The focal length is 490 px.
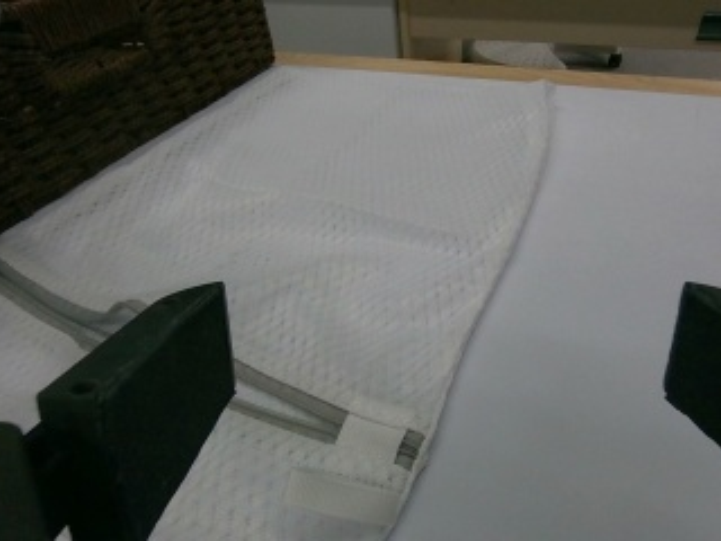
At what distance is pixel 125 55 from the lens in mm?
373

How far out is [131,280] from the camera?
0.273m

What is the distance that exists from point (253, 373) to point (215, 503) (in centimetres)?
5.5

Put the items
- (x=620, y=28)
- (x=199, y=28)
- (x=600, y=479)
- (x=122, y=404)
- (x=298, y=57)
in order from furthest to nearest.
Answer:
1. (x=620, y=28)
2. (x=298, y=57)
3. (x=199, y=28)
4. (x=600, y=479)
5. (x=122, y=404)

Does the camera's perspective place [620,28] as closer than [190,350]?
No

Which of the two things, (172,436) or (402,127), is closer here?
(172,436)

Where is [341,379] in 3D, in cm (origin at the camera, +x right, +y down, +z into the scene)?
(-0.7, 4.5, 20.5)

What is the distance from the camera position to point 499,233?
261 millimetres

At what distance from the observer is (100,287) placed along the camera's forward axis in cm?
27.2

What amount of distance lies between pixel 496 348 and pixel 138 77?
341 millimetres

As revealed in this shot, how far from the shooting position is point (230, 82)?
463 mm

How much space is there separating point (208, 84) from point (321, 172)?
0.182 metres

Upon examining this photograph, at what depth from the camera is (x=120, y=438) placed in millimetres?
66

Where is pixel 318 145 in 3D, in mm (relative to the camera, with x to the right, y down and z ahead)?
(-29, -92, 362)

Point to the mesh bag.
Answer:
[300, 215]

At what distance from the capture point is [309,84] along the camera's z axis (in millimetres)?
458

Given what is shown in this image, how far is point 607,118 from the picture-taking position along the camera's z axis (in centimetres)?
34.4

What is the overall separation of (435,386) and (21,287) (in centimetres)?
22.9
